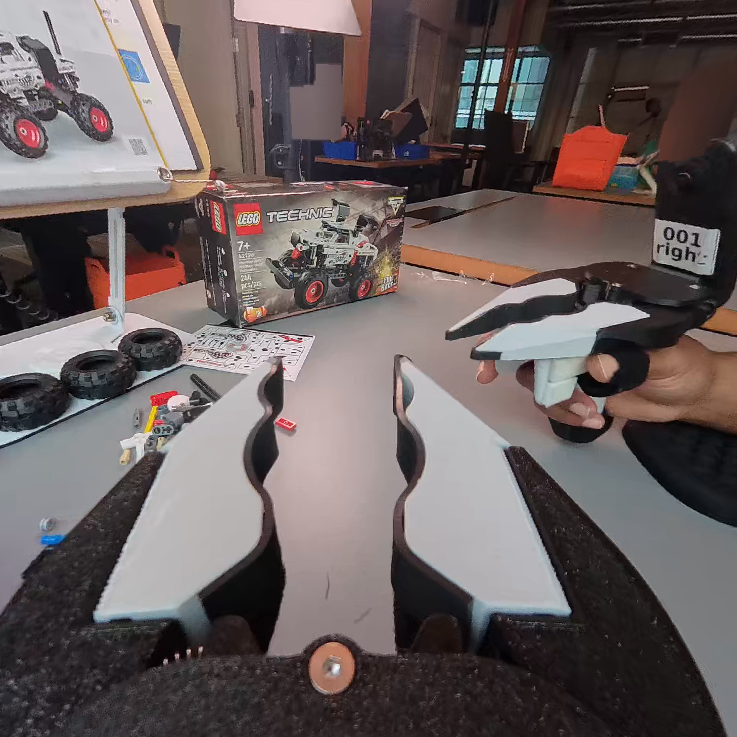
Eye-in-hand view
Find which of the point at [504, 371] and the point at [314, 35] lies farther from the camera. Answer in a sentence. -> Between the point at [504, 371] and the point at [314, 35], the more distant from the lens is the point at [314, 35].
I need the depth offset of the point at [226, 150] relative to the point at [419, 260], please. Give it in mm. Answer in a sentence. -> The distance from the camera to the point at [226, 150] minus the distance to the point at [419, 260] comes out to 3806 mm.
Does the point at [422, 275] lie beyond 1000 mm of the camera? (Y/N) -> N.
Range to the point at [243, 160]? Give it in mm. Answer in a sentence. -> From where the picture was taken, the point at [243, 160] is about 4649 mm away.
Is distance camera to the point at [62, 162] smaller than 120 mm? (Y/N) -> N.
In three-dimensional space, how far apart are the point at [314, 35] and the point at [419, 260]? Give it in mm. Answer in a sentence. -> Measured point to point, the point at [314, 35] and the point at [419, 260] are 352 mm apart.
